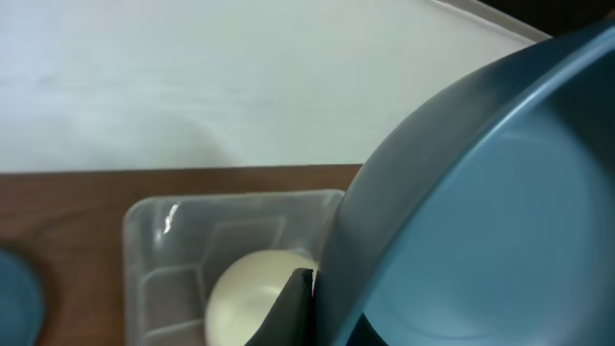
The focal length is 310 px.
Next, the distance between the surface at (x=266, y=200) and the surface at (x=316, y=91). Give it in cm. 23 centimeters
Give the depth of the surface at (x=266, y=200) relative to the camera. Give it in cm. 38 centimeters
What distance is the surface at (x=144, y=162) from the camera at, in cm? 48 centimeters
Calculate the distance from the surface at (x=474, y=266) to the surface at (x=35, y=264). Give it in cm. 44 centimeters
